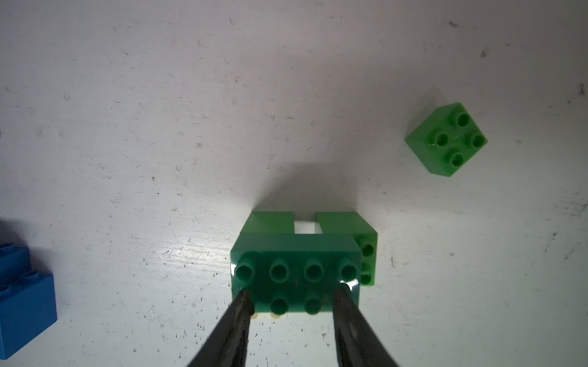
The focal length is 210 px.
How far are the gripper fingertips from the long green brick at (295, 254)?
1.9 centimeters
